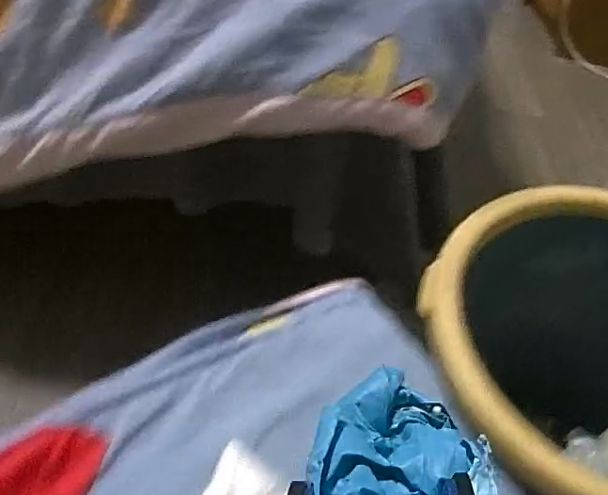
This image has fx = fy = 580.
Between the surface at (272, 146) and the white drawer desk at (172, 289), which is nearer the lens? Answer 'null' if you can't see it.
null
The bin at (459, 262) is how far from the camera? Answer 'null' if you can't see it.
roughly 331 mm
